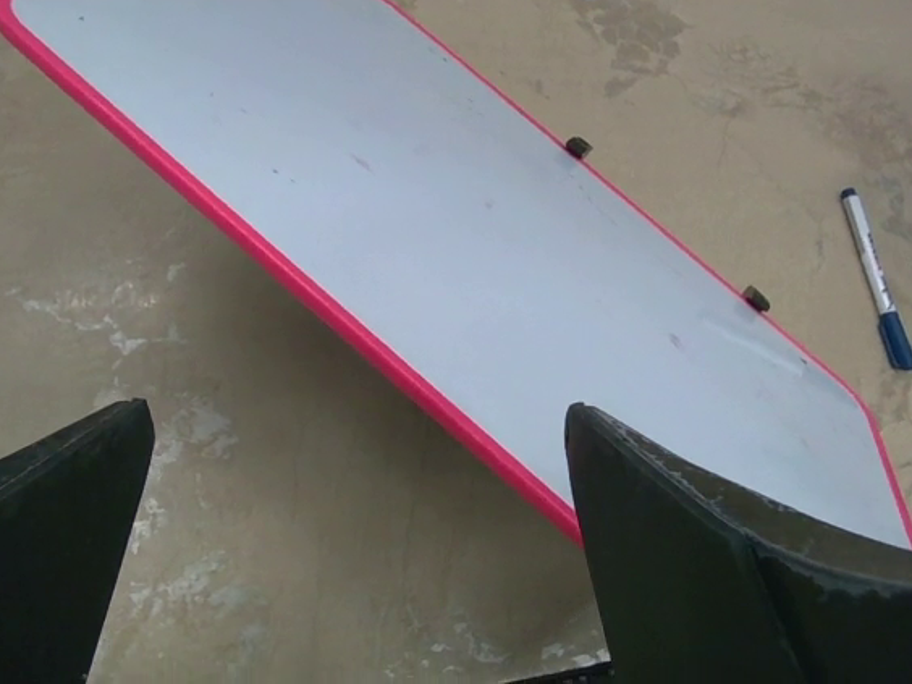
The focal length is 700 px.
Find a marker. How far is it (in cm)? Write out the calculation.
Position in the image: (888, 319)
Endpoints: (843, 191), (905, 369)
Size in pixels = √((905 − 843)² + (369 − 191)²) = 188 px
Real size ≈ 13.9 cm
Distance from the camera = focal length × real size ÷ size in pixels = 700 × 13.9 ÷ 188 = 51.8 cm
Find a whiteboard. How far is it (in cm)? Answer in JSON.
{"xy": [498, 278], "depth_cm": 27.4}
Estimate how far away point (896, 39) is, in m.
0.611
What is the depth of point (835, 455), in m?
0.346
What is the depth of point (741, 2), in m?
0.584
